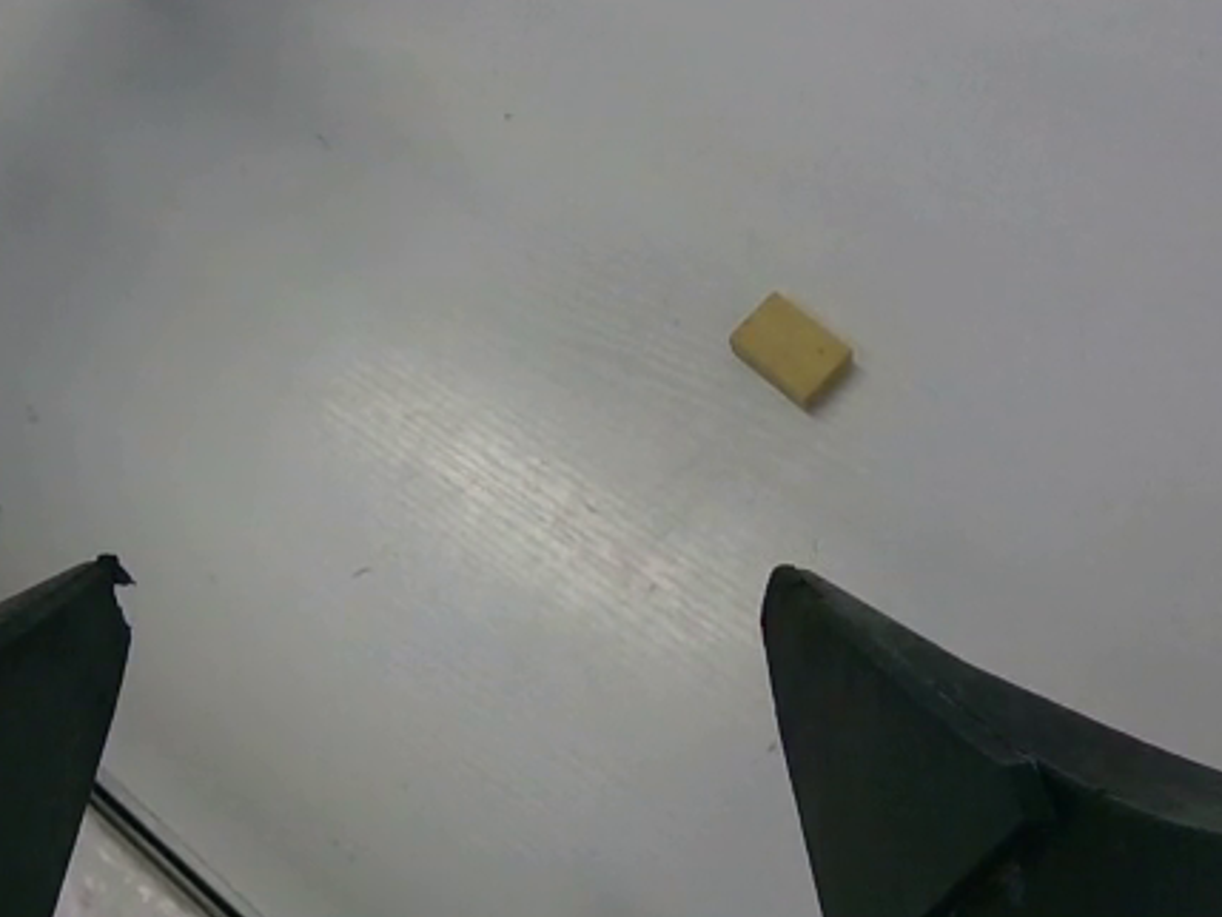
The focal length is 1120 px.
gripper opening for the beige block:
2.4 cm.
larger camera distance the table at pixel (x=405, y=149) or the beige block:
The table.
the beige block real-world length:
3.6 cm.
